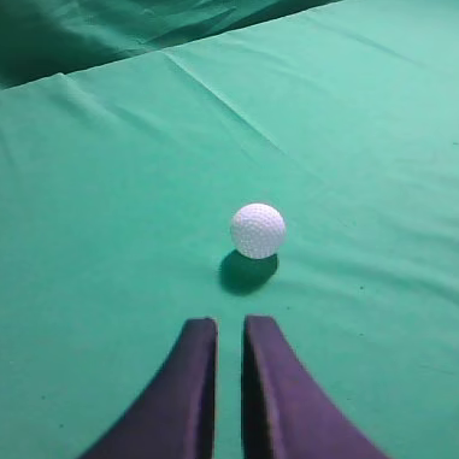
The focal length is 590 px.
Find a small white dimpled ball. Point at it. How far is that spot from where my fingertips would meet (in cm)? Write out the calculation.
Where the fingertips would meet: at (232, 362), depth ≈ 12.0 cm
Small white dimpled ball: at (258, 227), depth ≈ 40.6 cm
Ahead = object depth − fingertip depth = 40.6 − 12.0 = 28.6 cm
Right of the fingertips ≈ 2.3 cm
Down from the fingertips ≈ -1.8 cm
Distance = √(ahead² + right² + down²) = √(28.6² + 2.3² + (-1.8)²) = 28.7 cm
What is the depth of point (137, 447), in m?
0.073
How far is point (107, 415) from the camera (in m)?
0.335
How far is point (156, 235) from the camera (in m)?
0.459
